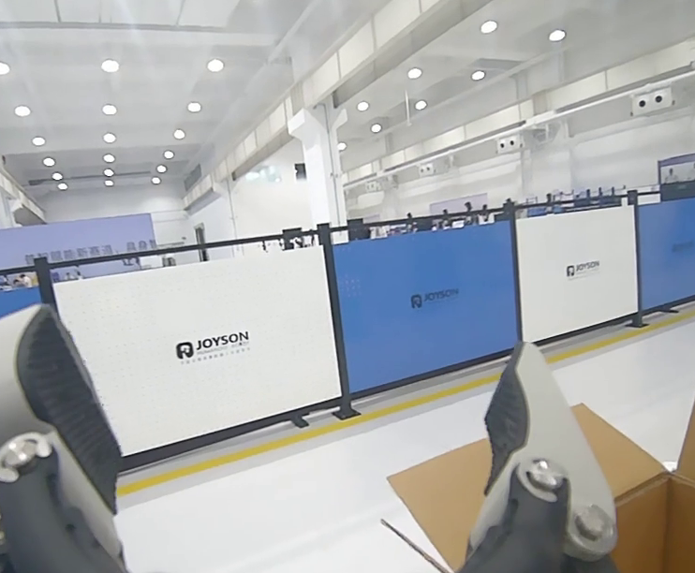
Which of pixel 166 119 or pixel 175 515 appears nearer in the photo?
pixel 175 515

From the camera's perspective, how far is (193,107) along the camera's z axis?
25.768 feet

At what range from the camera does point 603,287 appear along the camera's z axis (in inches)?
144.38

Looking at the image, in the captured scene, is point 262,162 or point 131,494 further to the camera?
point 262,162

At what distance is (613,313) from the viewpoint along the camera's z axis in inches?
147.82

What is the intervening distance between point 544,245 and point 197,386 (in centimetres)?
255.1

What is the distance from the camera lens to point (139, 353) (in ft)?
7.056

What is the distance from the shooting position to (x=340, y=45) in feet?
25.054

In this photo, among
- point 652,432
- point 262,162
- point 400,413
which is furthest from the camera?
point 262,162

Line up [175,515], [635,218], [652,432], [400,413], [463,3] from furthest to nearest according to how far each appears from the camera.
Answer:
[463,3] > [635,218] > [400,413] > [652,432] > [175,515]

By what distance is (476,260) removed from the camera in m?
3.097

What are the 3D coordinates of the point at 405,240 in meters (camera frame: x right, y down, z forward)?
(0.351, -0.282, 2.847)

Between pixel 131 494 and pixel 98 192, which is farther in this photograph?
pixel 98 192

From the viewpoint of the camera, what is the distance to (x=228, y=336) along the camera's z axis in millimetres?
2371

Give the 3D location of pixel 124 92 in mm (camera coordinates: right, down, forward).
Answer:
(-3645, -3230, 7094)

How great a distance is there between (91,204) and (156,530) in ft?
23.548

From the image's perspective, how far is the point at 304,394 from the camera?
2.599 meters

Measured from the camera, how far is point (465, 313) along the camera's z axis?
308.7cm

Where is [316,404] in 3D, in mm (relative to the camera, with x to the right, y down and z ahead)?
(-177, 705, 2636)

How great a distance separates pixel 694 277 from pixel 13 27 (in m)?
8.125

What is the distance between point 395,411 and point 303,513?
1073 mm

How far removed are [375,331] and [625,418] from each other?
4.454 feet

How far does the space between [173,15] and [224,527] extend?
21.942 ft
